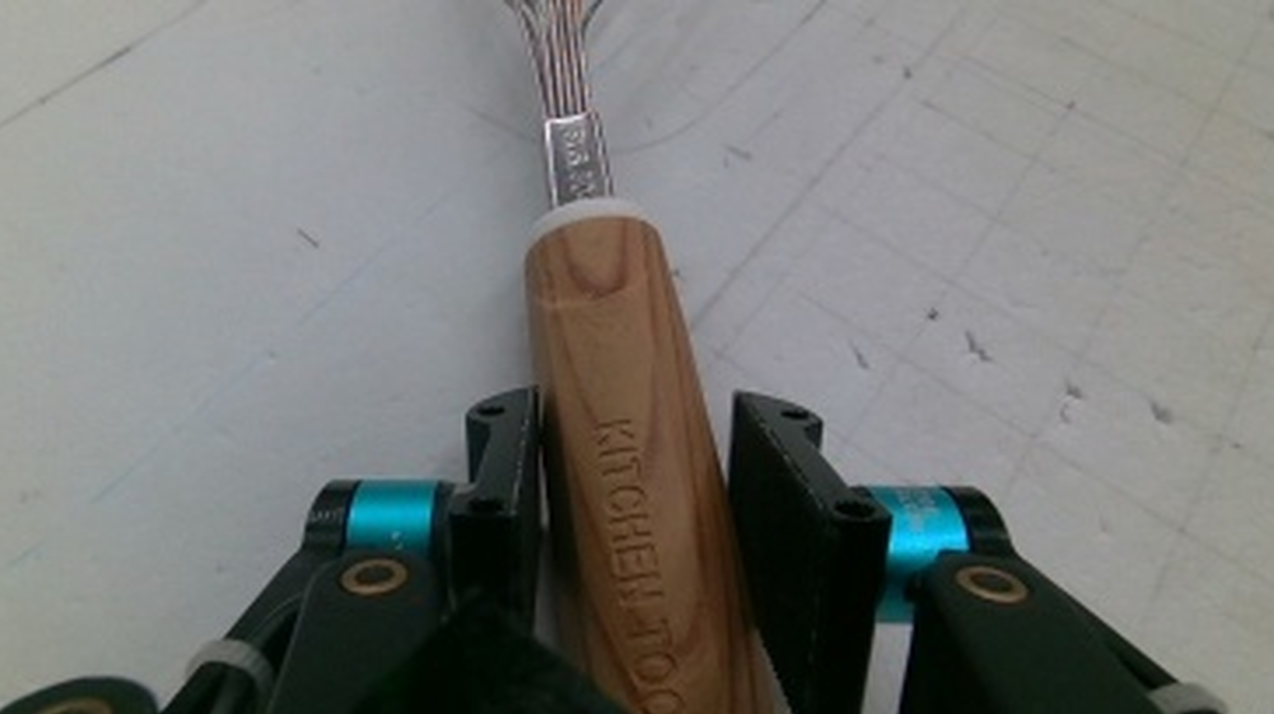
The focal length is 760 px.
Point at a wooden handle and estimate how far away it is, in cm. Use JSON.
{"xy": [617, 351], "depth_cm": 8.8}
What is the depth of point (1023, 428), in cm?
12.2
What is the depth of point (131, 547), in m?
0.11
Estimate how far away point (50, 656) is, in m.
0.10
